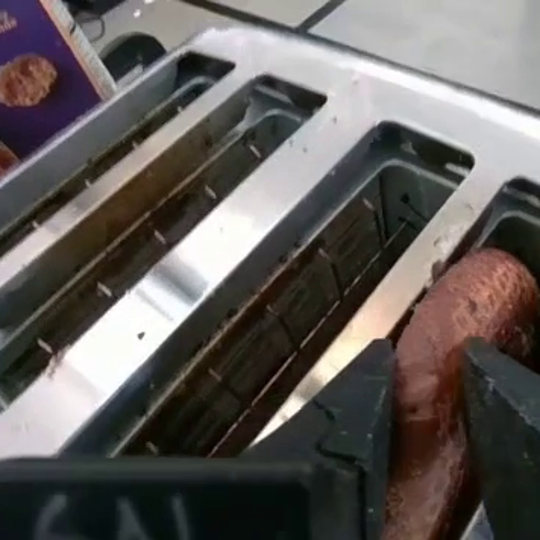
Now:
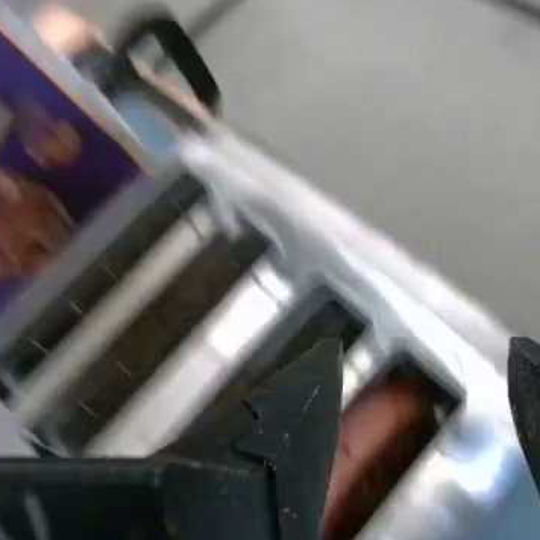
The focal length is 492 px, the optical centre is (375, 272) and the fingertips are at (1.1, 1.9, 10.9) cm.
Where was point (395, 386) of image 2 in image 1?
[502, 250]
